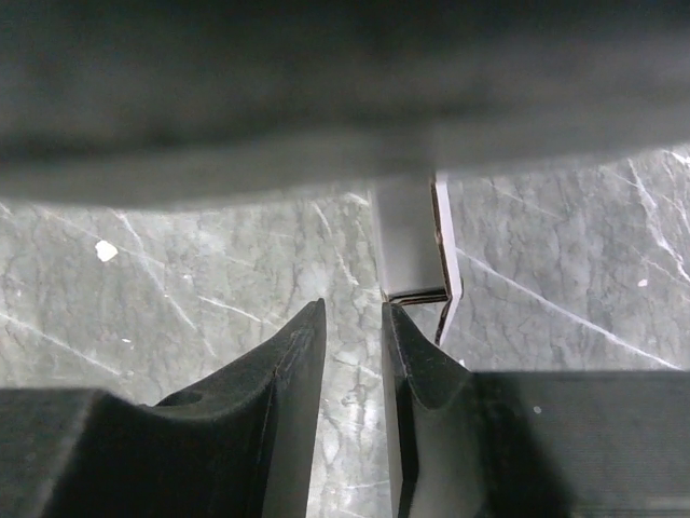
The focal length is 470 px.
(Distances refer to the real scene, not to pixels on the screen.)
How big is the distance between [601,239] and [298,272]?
16.1 cm

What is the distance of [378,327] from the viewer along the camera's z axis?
0.763 ft

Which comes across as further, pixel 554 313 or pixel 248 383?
pixel 554 313

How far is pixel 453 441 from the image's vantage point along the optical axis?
0.044 m

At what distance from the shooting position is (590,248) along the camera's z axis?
0.788 feet

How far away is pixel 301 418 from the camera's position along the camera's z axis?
0.103 meters

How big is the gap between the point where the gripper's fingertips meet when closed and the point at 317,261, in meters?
0.087

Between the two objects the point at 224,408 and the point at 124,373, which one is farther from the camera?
the point at 124,373

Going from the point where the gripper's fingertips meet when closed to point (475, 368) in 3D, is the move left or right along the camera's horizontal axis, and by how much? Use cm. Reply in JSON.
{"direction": "right", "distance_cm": 6.3}

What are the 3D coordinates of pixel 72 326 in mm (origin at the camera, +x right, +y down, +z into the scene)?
(-128, 32, 227)

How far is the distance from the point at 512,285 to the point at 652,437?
8.53 inches

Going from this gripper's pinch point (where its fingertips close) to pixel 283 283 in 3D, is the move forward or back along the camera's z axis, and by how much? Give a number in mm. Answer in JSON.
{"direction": "forward", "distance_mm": 83}

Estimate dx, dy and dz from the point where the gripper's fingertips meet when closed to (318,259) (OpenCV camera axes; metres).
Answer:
(-0.016, -0.018, 0.084)

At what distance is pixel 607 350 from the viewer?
237mm

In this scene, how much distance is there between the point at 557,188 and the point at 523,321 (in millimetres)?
73

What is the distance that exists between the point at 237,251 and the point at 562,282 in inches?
6.57

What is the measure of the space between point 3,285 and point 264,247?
12.2 cm

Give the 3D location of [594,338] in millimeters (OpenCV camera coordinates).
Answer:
(131, 42, 237)

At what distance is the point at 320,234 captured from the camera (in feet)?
0.770

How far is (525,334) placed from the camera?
23.6 centimetres

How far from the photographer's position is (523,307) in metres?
0.237

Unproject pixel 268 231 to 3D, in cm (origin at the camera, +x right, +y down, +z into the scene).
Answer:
(-3.7, -1.4, 23.4)

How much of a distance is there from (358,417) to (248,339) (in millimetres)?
66

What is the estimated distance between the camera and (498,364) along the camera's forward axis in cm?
23.4

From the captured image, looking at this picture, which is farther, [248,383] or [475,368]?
[475,368]
